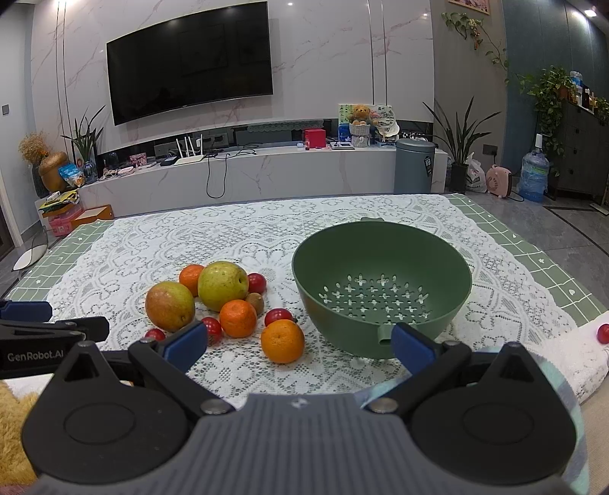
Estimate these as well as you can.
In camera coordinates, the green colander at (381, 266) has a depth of 392 millimeters.
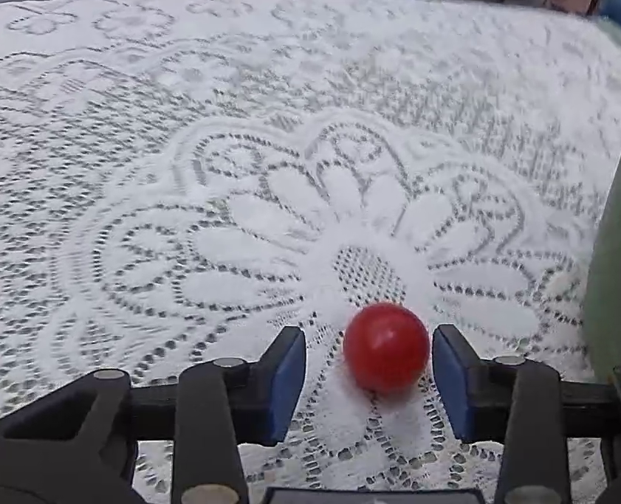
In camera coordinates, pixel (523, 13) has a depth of 531 millimeters.
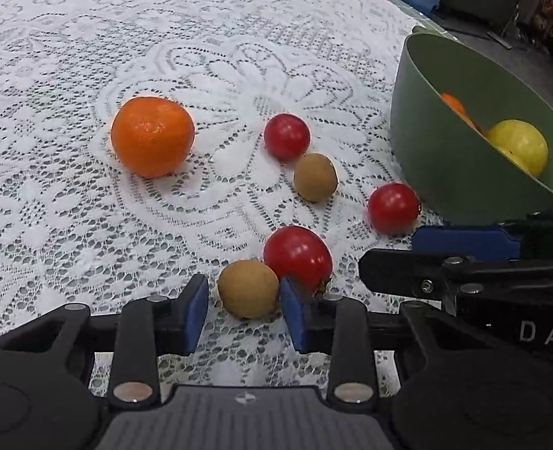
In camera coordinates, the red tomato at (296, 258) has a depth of 171 millimeters.
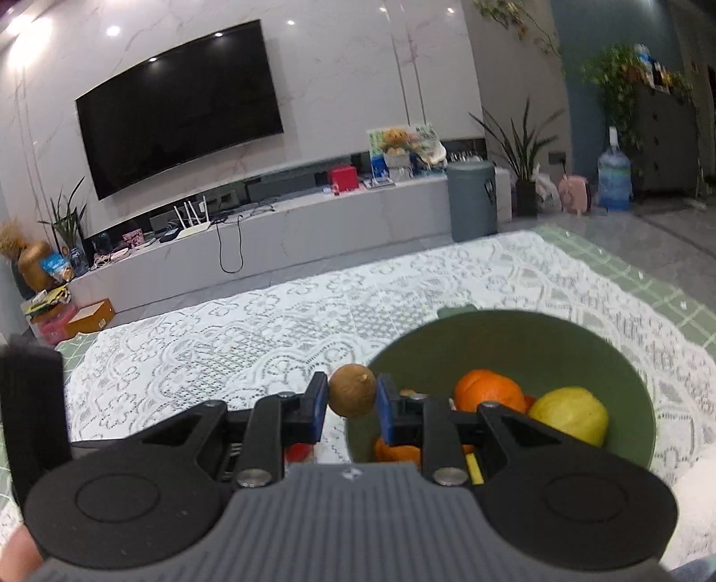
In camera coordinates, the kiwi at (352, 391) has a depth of 136 millimeters.
